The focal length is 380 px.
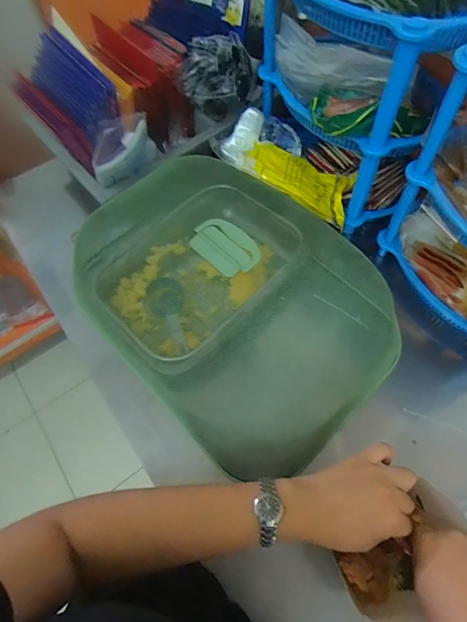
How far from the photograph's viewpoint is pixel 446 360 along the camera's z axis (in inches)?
23.46

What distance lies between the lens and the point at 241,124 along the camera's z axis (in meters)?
0.606

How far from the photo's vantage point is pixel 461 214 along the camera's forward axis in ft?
1.494

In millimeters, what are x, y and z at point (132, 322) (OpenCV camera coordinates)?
(-152, 17, 568)

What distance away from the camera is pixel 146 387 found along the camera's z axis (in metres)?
0.498

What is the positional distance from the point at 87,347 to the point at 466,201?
1357 millimetres

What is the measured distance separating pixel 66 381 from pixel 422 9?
1.453 m

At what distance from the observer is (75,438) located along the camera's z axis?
1254 millimetres

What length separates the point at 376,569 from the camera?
383 millimetres

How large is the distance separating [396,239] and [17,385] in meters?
1.393

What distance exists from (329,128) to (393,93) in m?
0.081

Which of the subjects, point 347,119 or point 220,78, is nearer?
point 347,119

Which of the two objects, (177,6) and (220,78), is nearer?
(220,78)

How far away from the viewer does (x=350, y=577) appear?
36.8 centimetres

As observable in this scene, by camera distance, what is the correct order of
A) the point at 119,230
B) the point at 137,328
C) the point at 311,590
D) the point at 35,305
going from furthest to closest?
the point at 35,305, the point at 119,230, the point at 137,328, the point at 311,590

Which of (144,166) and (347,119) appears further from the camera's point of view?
(144,166)

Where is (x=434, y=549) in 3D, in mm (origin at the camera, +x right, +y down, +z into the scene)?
(168, 200, 317)

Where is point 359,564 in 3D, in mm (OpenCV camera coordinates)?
(124, 251, 375)

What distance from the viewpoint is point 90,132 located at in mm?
562

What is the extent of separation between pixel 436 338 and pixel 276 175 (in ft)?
1.163

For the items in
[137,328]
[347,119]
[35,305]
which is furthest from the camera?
[35,305]

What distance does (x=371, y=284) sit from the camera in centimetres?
50.9

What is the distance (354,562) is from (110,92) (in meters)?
0.665
